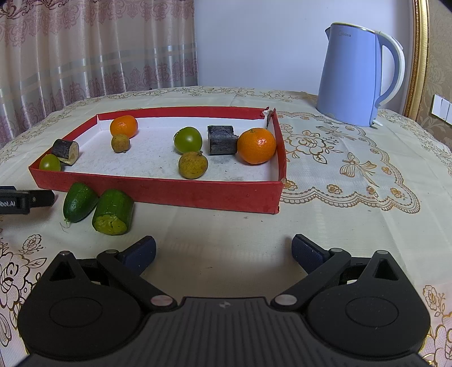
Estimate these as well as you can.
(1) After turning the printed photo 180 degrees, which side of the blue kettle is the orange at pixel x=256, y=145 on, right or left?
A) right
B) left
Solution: A
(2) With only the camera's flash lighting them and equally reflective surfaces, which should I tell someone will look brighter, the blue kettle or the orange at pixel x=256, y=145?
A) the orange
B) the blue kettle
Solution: A
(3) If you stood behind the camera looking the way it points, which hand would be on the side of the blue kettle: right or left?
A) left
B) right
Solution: B
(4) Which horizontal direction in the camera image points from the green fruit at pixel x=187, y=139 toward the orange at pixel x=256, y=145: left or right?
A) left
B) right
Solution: B
